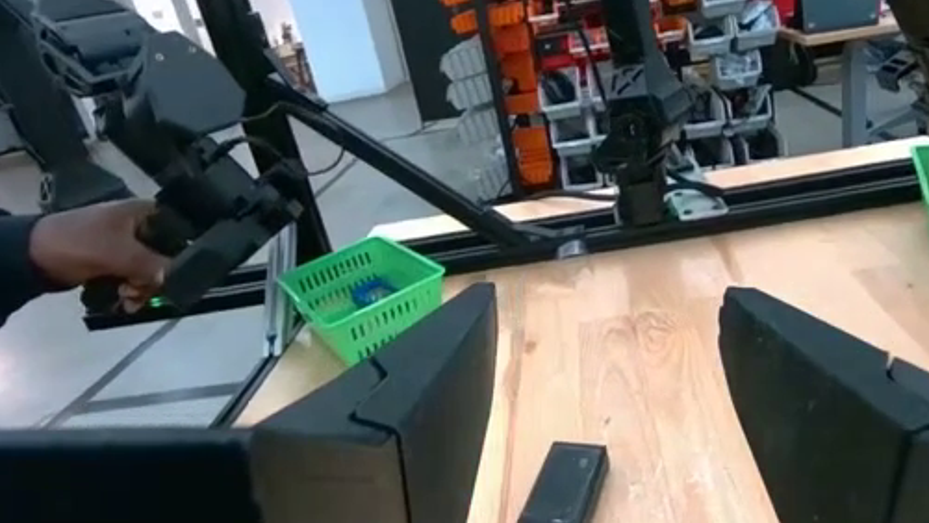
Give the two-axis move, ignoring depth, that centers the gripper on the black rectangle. left: 0.2 centimetres; down: 20.8 centimetres
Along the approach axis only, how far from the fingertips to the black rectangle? about 15.9 centimetres
